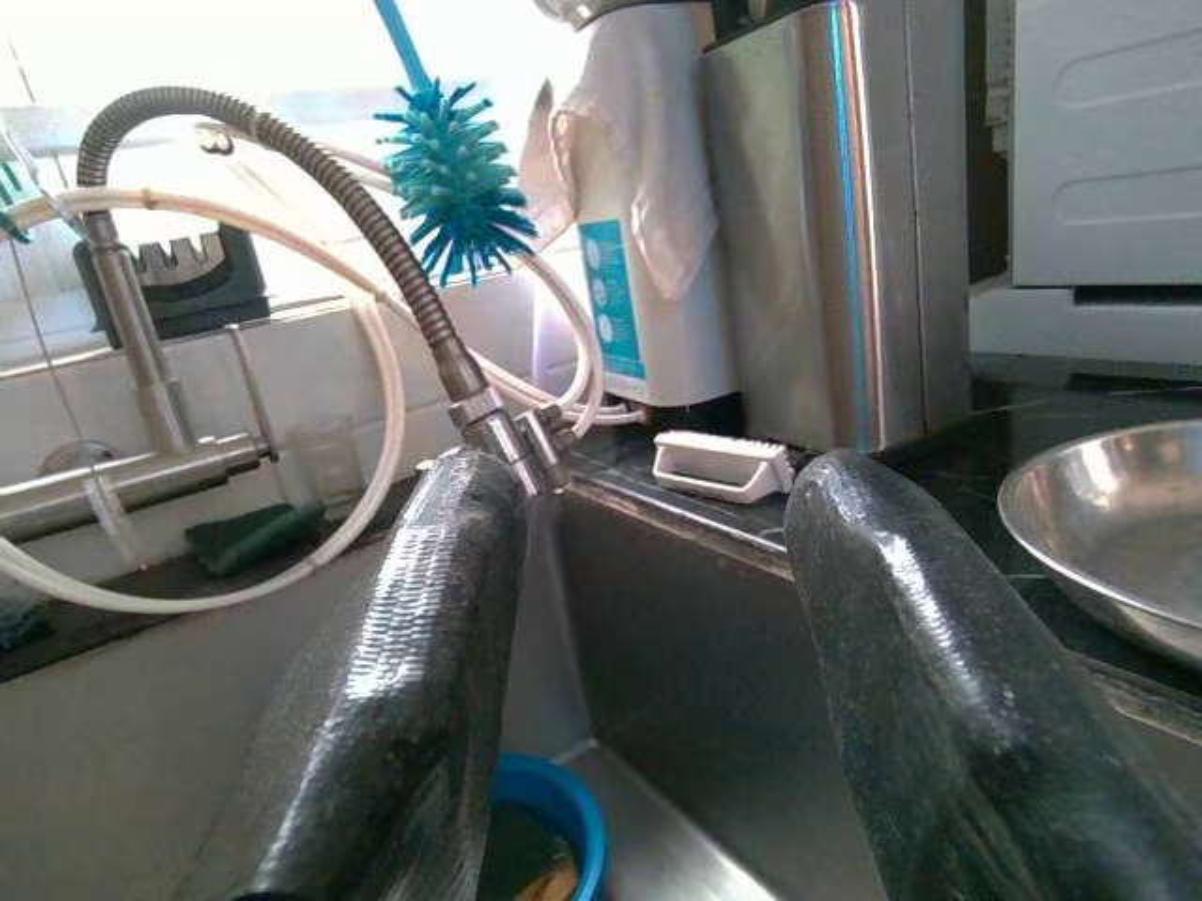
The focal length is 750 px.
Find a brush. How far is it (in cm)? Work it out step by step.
Pixel: (447, 173)
Edge pixels: (395, 152), (485, 120)
Size in pixels = sqrt((485 - 395)**2 + (152 - 120)**2) = 96 px
Actual size ~ 4.3 cm
Distance from the camera = focal length * actual size / size in pixels = 750 * 4.3 / 96 = 33.6 cm
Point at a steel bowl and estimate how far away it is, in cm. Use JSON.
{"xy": [1103, 507], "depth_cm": 27.2}
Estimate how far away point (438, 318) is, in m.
0.314
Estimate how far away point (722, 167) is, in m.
0.415
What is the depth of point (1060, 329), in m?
0.573
